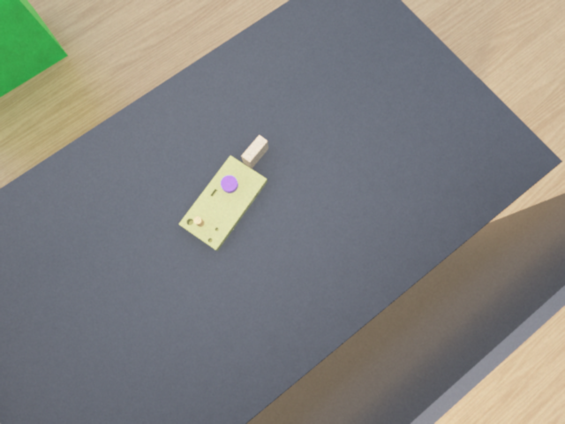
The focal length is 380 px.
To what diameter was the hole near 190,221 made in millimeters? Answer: 17
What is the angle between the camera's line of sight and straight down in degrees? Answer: 13
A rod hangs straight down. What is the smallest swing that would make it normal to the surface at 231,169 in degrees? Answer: 0
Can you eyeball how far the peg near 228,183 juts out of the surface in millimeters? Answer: 19
